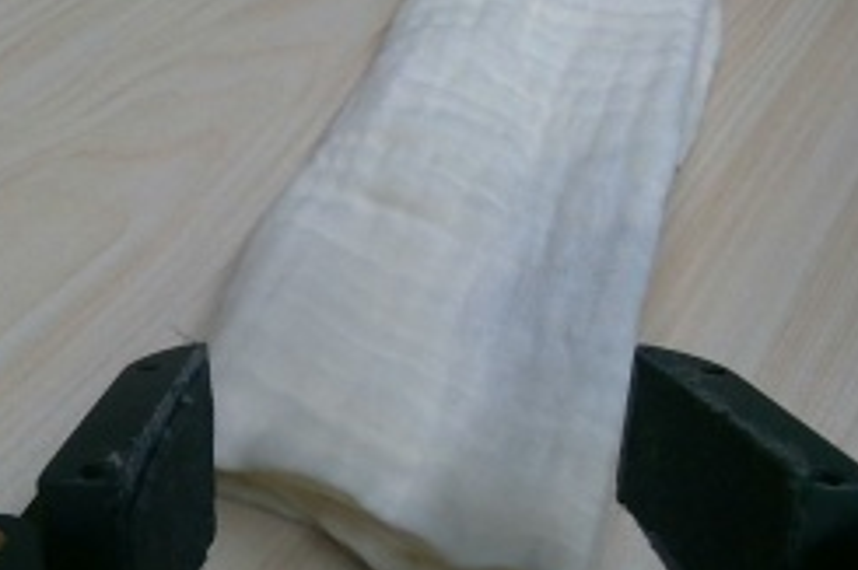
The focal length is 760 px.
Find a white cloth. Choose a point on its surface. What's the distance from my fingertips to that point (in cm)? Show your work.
Where the fingertips would meet: at (418, 404), depth ≈ 11.4 cm
White cloth: at (421, 340), depth ≈ 15.7 cm
Ahead = object depth - fingertip depth = 15.7 - 11.4 = 4.3 cm
Right of the fingertips ≈ 0.4 cm
Down from the fingertips ≈ -1.0 cm
Straight-line distance = √(ahead² + right² + down²) = √(4.3² + 0.4² + (-1.0)²) = 4.4 cm
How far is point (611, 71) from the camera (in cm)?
19.8
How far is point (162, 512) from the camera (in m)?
0.08
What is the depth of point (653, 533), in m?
0.09
